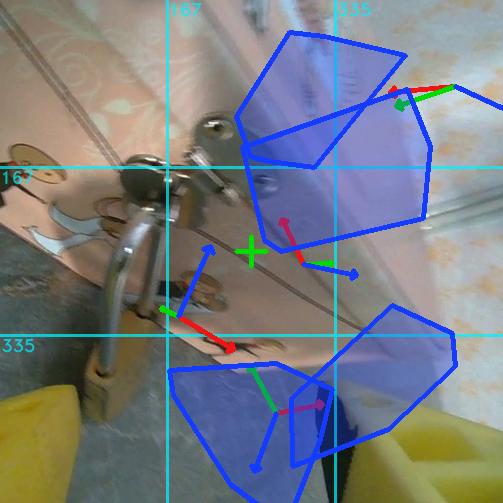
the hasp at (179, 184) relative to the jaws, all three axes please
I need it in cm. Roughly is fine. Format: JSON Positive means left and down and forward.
{"left_cm": 0, "down_cm": -5, "forward_cm": 1}
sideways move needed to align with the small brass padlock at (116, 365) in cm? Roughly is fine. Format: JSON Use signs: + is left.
{"left_cm": 2}
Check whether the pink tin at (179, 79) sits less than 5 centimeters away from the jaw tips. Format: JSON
{"answer": false}
